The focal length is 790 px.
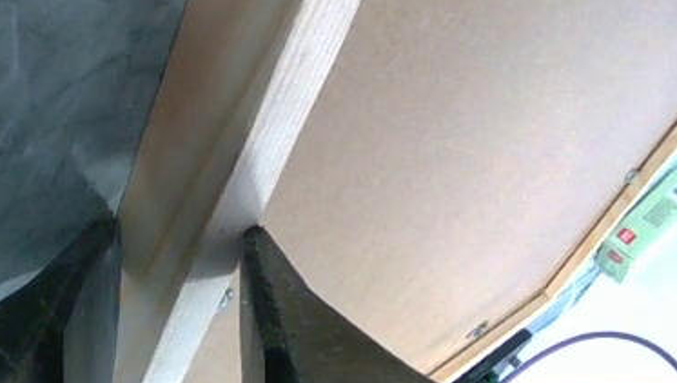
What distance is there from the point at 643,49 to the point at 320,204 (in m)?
0.182

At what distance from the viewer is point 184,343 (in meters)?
0.155

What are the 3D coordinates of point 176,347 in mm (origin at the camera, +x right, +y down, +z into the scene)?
(-33, 31, 155)

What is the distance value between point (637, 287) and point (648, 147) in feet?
1.578

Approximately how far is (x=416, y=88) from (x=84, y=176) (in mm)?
81

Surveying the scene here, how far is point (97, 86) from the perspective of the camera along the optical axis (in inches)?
4.60

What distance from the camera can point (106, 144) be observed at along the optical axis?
12.8 centimetres

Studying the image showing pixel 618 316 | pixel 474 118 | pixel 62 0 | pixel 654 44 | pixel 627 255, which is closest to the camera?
pixel 62 0

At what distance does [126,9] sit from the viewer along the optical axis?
0.361 feet

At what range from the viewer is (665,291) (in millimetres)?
902

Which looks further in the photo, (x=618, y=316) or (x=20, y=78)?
(x=618, y=316)

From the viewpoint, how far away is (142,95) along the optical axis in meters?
0.126

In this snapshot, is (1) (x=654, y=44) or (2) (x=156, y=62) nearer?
(2) (x=156, y=62)

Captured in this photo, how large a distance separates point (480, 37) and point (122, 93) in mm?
94

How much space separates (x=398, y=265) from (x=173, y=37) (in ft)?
0.526

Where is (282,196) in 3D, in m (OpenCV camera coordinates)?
(-0.012, 0.001, 0.165)

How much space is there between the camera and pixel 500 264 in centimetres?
39.7

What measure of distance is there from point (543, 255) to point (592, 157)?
0.106 metres

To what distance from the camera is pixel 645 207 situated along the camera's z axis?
752mm

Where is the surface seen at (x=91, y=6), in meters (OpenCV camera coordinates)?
(-0.035, -0.026, 0.105)

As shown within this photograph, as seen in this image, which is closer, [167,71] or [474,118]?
[167,71]

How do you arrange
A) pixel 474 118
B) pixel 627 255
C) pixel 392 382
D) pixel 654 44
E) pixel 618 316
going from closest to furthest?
pixel 392 382 → pixel 474 118 → pixel 654 44 → pixel 627 255 → pixel 618 316

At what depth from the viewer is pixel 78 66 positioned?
0.111 metres
